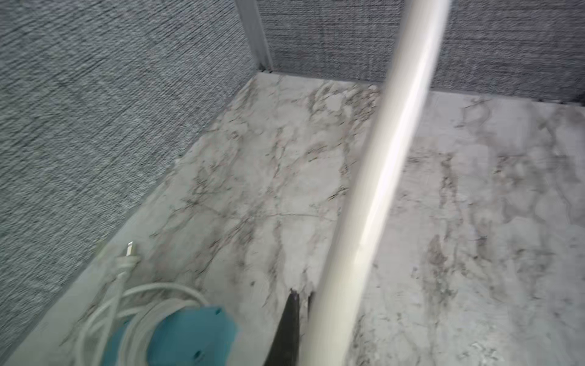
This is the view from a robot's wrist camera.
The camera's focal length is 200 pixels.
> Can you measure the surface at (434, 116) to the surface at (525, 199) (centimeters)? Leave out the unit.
18.0
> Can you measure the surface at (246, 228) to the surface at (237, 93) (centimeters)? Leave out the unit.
35.0
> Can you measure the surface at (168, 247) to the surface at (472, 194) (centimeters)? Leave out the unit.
45.8
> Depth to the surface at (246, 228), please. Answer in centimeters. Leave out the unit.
31.8
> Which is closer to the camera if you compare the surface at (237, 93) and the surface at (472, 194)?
surface at (472, 194)
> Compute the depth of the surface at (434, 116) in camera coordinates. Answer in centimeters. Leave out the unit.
37.5
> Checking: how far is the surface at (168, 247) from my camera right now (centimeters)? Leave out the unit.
32.2
